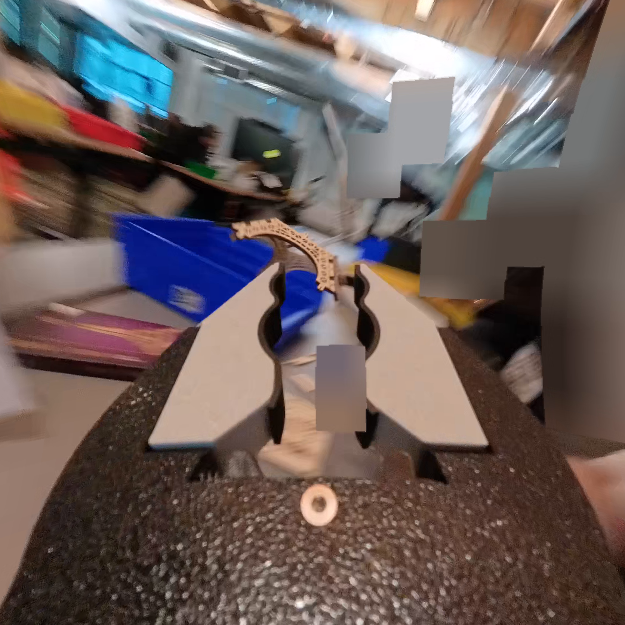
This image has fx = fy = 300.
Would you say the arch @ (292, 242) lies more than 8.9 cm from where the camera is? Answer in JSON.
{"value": true}

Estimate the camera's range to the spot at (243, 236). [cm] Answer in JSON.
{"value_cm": 17.0}

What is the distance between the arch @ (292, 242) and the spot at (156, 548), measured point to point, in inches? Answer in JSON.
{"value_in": 6.0}

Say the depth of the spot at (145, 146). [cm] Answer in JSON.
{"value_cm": 373.7}

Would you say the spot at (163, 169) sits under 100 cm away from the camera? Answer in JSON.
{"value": false}

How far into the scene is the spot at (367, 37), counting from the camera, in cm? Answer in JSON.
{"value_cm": 297.1}

